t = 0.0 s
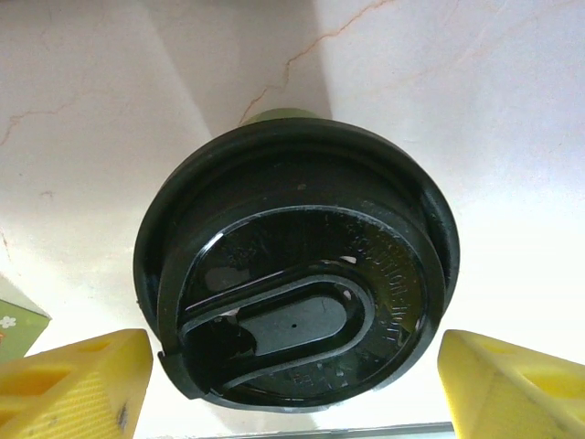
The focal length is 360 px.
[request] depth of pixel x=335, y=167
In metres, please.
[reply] 0.082
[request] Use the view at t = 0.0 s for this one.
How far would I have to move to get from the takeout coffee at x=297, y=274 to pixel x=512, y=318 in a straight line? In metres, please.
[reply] 0.243
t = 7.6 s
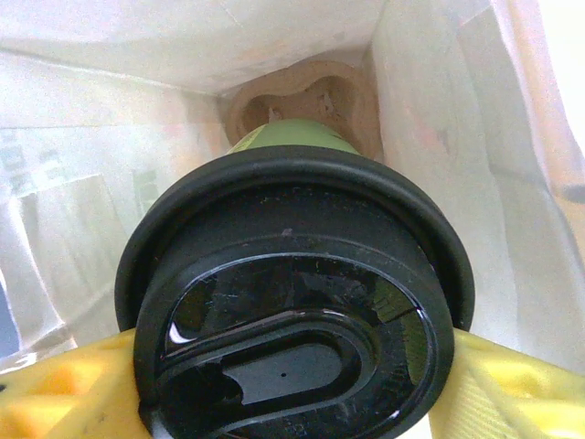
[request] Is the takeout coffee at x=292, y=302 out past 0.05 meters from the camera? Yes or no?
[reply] Yes.
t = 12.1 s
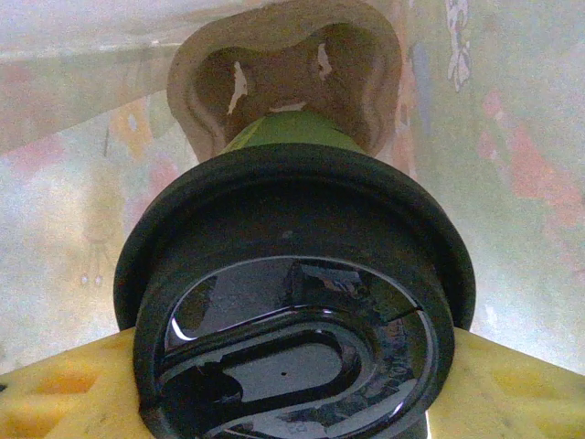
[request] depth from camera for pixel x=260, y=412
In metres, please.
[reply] 0.085
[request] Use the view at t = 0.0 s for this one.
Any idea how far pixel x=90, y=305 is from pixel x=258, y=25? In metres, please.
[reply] 0.198
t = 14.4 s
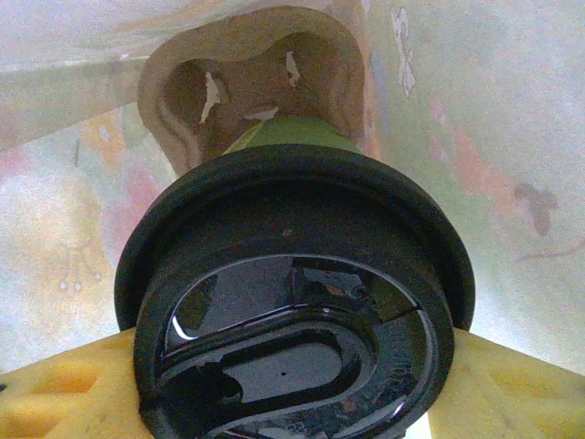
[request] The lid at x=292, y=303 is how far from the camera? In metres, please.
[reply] 0.075
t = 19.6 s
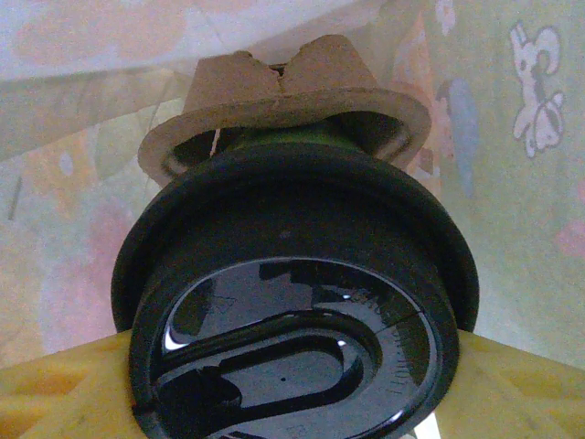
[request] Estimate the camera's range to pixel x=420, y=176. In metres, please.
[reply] 0.205
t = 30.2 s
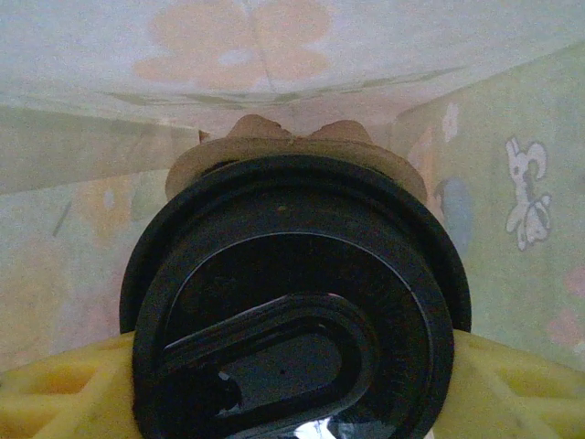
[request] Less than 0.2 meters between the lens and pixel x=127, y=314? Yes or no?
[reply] Yes.
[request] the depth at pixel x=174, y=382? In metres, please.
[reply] 0.076
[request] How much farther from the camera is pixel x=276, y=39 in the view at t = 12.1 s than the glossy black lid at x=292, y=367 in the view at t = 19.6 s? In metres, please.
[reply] 0.083
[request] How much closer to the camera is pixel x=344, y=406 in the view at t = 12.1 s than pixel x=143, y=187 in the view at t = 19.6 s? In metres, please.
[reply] 0.114
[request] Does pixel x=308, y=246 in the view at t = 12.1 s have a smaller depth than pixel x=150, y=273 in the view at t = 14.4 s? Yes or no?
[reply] Yes.
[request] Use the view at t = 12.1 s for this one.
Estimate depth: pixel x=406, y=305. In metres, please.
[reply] 0.074
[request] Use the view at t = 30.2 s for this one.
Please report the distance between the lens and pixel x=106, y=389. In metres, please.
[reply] 0.066
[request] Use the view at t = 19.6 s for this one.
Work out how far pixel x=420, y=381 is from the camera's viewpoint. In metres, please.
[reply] 0.081
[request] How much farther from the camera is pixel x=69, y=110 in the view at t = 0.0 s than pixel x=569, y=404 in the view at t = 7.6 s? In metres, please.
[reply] 0.119
